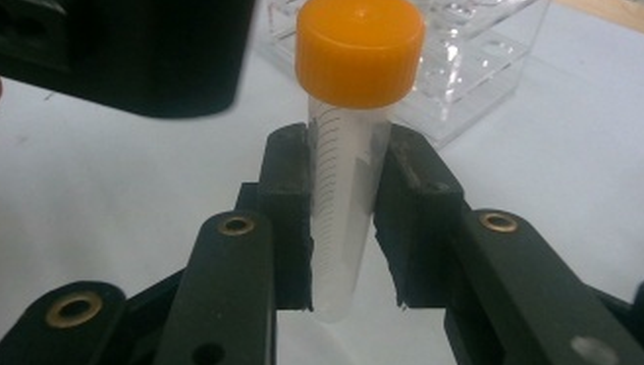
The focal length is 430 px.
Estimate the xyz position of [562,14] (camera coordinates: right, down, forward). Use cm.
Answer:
(19.2, -13.5, 33.9)

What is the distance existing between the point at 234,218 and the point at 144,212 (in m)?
0.16

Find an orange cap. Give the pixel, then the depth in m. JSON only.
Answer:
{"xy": [354, 48], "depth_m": 0.057}

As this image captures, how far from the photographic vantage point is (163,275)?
0.19m

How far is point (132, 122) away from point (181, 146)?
0.04m

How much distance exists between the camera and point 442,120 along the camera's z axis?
0.23 m

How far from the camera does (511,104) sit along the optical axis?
0.27 meters

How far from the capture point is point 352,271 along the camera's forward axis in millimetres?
112

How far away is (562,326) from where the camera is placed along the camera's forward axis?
51 mm

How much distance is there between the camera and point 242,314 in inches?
2.10

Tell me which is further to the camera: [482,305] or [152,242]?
[152,242]

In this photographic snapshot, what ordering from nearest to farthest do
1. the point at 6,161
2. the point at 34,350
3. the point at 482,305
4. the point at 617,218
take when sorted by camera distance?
the point at 34,350 → the point at 482,305 → the point at 617,218 → the point at 6,161

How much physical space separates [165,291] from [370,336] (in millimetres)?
120

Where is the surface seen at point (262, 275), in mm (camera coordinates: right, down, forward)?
(-8, 13, 60)

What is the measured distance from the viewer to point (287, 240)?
0.08 meters

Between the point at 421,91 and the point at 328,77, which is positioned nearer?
the point at 328,77

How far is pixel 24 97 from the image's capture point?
26.8 centimetres

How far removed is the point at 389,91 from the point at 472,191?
172 millimetres
